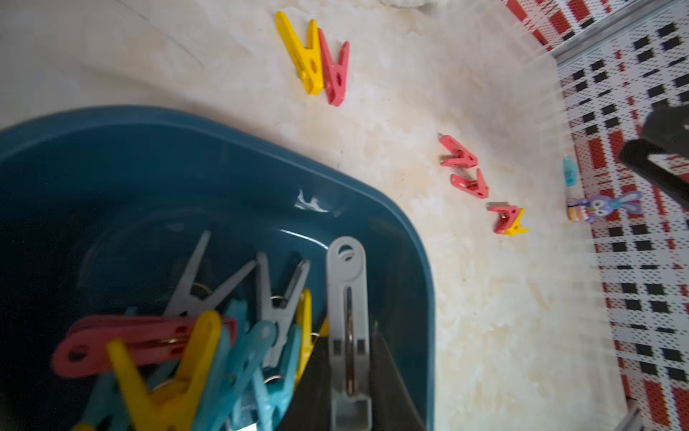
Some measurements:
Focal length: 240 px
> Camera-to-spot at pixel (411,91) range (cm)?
~25.1 cm
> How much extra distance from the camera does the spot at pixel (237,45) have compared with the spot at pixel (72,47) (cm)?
~4.3 cm
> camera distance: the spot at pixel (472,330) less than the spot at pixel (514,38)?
yes
